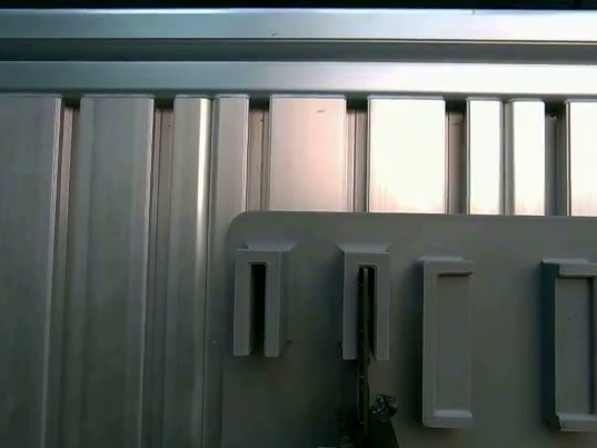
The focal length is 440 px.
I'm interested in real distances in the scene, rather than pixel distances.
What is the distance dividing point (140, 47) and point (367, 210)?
0.374 feet

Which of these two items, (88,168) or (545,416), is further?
(88,168)

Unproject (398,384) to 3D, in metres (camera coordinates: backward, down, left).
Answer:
(-0.164, 0.060, -0.038)

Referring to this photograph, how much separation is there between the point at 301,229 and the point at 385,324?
47 millimetres

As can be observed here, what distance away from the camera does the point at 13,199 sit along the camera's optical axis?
0.181 meters

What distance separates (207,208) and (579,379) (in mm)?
152

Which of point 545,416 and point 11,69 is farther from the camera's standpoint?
point 11,69

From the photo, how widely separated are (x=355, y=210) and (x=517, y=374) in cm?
8.7

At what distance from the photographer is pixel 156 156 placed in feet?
0.592

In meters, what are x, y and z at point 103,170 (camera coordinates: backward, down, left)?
(-0.180, -0.022, 0.078)

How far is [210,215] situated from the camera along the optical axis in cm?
17.8

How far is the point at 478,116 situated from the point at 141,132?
136mm

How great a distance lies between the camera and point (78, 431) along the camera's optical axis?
17.7 centimetres

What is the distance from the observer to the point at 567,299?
15.3 cm

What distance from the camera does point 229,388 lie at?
17.0cm

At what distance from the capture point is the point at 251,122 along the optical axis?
18.0cm

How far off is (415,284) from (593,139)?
9.2cm

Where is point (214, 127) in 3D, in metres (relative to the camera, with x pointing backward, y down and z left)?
(-0.179, -0.039, 0.034)

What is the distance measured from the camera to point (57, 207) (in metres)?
0.181

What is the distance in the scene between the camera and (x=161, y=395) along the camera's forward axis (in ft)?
0.576
